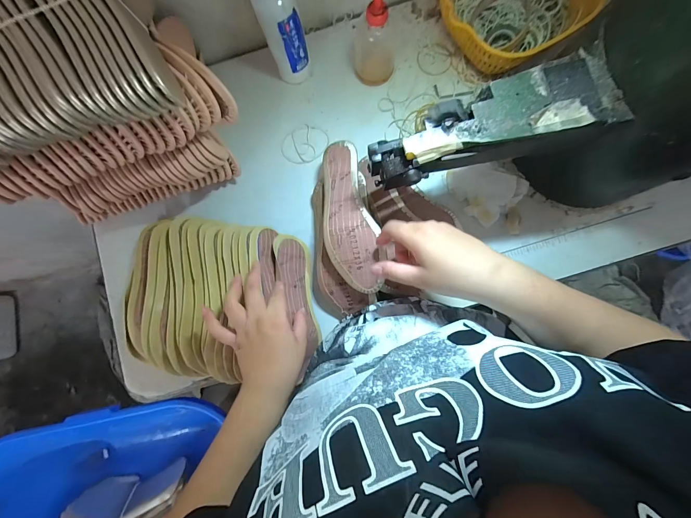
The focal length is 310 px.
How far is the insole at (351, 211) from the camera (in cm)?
43.4
